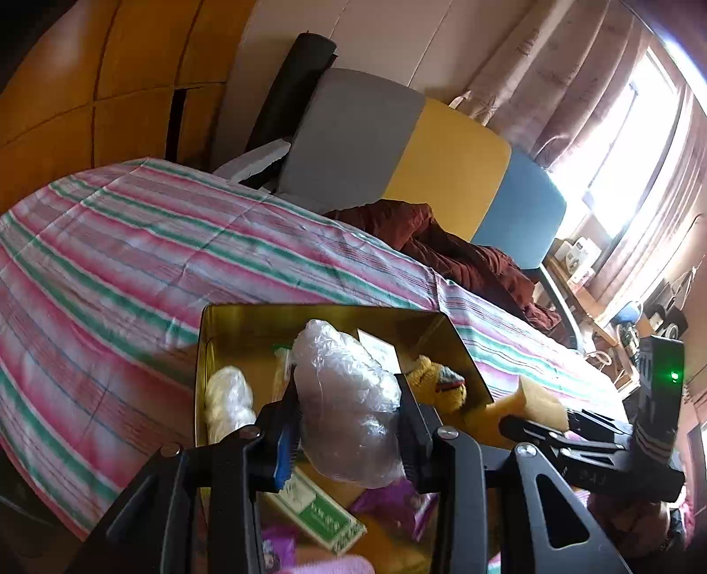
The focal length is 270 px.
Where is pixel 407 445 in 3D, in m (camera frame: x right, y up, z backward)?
(0.020, -0.046, -0.081)

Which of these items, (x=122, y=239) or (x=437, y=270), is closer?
(x=122, y=239)

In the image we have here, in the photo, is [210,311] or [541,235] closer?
[210,311]

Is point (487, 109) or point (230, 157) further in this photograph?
point (230, 157)

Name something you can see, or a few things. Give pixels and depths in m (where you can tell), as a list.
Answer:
- gold tin (212, 345): 0.237 m
- clear plastic bag (349, 398)

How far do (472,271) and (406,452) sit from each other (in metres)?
0.572

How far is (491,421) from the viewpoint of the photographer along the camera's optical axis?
0.182m

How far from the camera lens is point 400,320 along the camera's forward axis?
303mm

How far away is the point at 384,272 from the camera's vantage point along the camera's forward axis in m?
0.415

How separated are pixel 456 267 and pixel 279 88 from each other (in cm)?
88.6

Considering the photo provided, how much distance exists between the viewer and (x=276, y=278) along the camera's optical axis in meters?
0.330

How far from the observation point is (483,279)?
57.5 centimetres

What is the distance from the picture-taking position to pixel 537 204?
81.7 cm

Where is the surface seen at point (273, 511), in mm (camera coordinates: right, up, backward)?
(-50, -137, -142)

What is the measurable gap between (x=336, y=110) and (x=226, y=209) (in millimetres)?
632

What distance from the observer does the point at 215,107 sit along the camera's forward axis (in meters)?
0.862

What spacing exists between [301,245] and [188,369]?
24.4 cm

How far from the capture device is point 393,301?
1.241 feet
